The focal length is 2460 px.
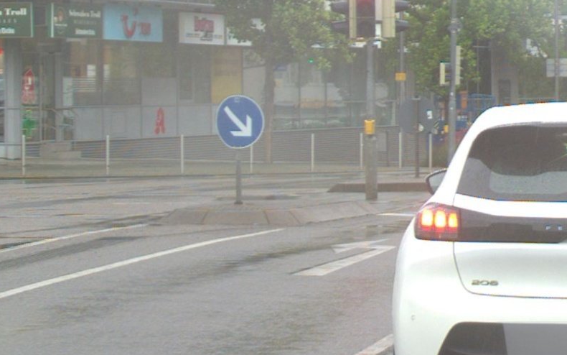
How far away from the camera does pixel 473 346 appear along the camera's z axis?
994cm

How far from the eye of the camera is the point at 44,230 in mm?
24803

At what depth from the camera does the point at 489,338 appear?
9.92m

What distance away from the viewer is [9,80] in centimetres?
6649

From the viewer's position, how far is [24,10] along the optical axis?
64695 millimetres

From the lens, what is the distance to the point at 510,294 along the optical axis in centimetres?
996

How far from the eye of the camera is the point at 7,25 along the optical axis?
64.8 meters

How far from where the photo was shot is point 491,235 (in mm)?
9991

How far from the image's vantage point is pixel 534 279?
32.5 ft
